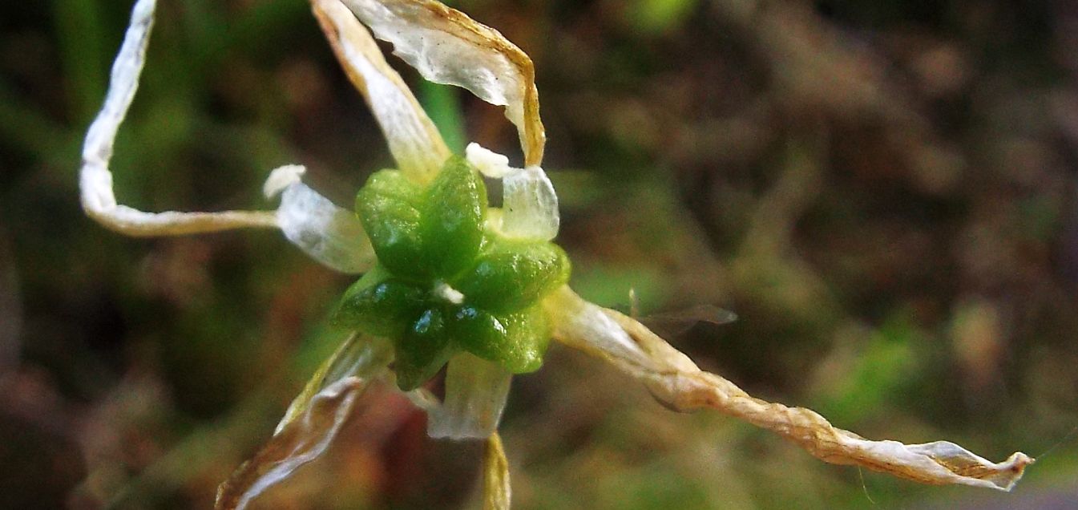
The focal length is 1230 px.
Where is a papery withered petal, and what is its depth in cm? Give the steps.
Location: (759, 413)
Edges: (552, 322), (1009, 487)
Size in pixels = √((1009 - 552)² + (487 - 322)²) = 486 px
Real size ≈ 1.2 cm
Distance from the camera = focal length × real size / size in pixels = 1230 × 1.2 / 486 = 3.0 cm
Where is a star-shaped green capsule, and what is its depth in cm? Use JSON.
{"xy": [450, 277], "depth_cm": 3.2}
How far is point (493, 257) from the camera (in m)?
0.032
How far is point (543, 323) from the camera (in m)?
0.033
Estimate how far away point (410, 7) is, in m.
0.030
